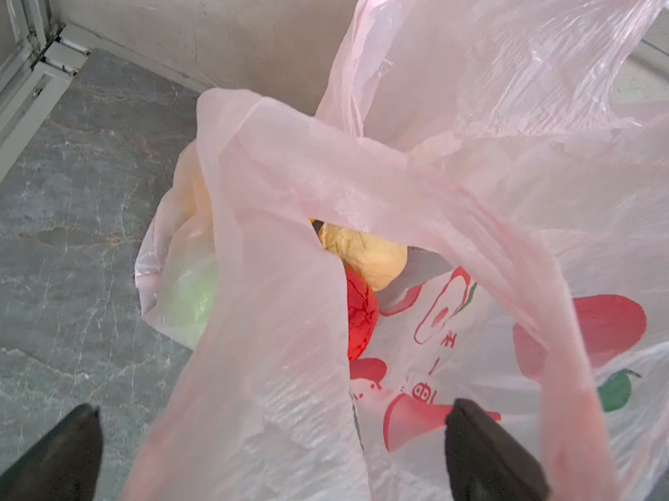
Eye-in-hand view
What distance along the pointing axis separates the jaws from the green ball at pixel <192, 294>, in cm? 16.0 centimetres.
Looking at the image, how far left or right of the fingertips is the green ball at pixel <192, 294>, in cm? Left 5.4 centimetres.
